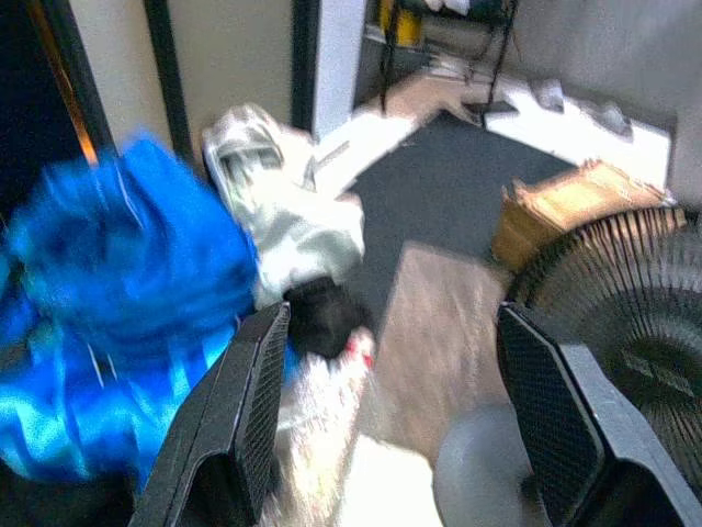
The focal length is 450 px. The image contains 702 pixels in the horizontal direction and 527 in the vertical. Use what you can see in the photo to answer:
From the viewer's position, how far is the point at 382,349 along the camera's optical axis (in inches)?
40.28

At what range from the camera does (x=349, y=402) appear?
0.680m

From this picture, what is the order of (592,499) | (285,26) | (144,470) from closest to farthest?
1. (592,499)
2. (144,470)
3. (285,26)

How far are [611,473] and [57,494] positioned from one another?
0.419 metres

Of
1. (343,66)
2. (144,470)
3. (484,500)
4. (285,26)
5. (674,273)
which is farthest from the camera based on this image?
(343,66)

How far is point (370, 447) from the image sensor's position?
0.860 m

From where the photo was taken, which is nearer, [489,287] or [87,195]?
[87,195]

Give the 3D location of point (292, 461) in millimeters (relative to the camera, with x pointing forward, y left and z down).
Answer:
(613, 78, 272)

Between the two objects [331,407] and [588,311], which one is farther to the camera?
[331,407]

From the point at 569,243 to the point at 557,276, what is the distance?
0.041 metres

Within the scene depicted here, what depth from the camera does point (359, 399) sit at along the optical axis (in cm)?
68.9

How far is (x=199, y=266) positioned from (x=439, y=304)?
88.0 centimetres

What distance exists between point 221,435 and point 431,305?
1.091 metres

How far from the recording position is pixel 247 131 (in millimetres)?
424

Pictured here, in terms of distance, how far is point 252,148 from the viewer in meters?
0.419

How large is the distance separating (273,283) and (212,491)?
30.5 cm

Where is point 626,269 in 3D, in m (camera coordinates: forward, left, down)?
(0.455, -0.284, 0.007)

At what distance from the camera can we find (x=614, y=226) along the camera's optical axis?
1.475ft

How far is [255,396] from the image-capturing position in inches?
3.13

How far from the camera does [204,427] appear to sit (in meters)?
0.071

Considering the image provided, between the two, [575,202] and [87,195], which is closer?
[87,195]

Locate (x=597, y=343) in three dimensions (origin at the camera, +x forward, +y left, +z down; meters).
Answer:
(0.490, -0.273, 0.088)

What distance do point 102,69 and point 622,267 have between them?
0.898 m
